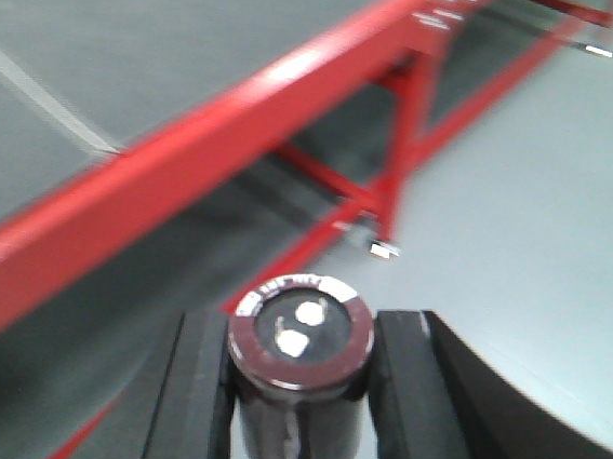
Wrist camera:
straight-line distance the spot at x=211, y=323 to the spot at x=448, y=444 (inches) = 2.1
point-to-point distance the spot at x=587, y=302–the spot at x=141, y=394 (inches) = 57.3
the spot at x=218, y=251 or the spot at x=141, y=394 in front = spot at x=141, y=394
farther from lens, the spot at x=159, y=94 or the spot at x=587, y=302 = spot at x=587, y=302
foreground pick, the spot at x=591, y=38 vs the spot at x=448, y=444 = spot at x=448, y=444
the spot at x=159, y=94 → the spot at x=218, y=251 length (inches) = 35.0
the spot at x=211, y=323 z-depth (inches) = 4.5
